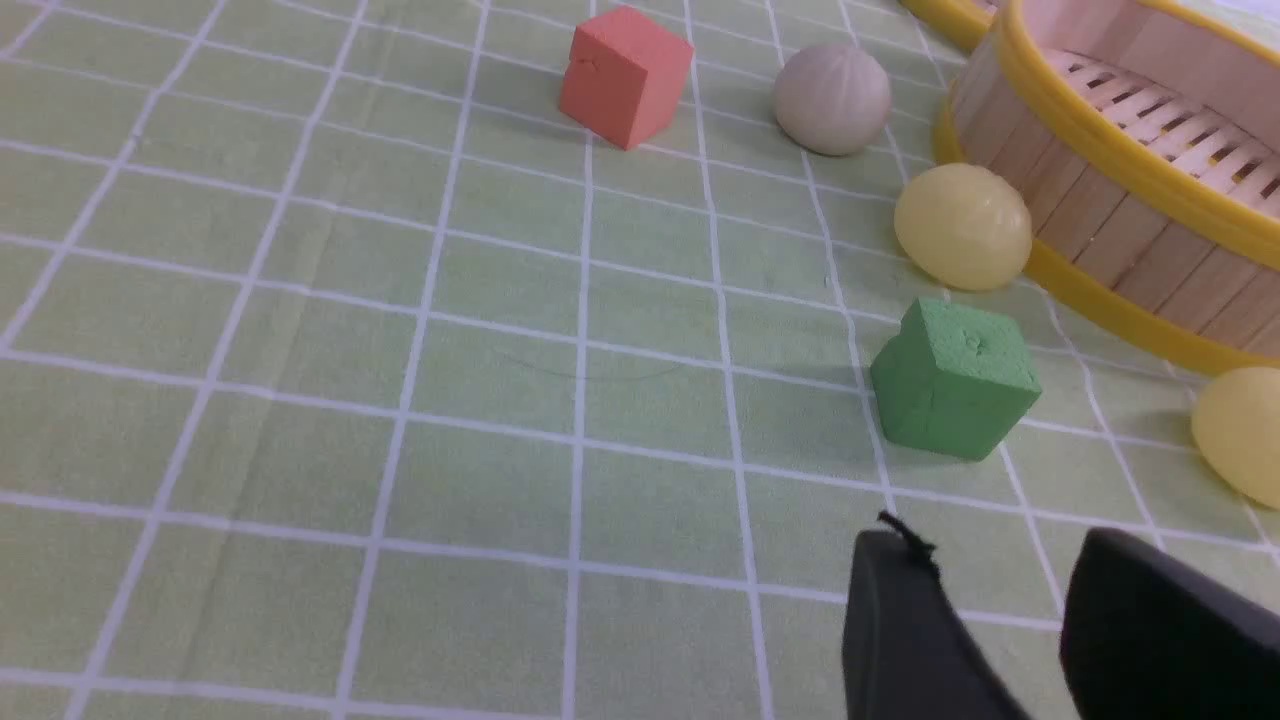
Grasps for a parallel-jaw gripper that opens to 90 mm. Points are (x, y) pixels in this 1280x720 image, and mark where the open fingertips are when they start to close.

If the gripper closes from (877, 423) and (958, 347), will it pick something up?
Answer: Yes

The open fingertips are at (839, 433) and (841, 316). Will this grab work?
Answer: No

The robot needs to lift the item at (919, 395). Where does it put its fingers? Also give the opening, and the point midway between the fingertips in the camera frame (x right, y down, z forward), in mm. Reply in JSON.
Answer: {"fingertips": [[836, 373], [1035, 423]], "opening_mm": 70, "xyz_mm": [95, 9, 294]}

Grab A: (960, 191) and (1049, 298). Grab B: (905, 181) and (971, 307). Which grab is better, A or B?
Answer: B

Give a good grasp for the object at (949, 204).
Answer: [[890, 192], [998, 297]]

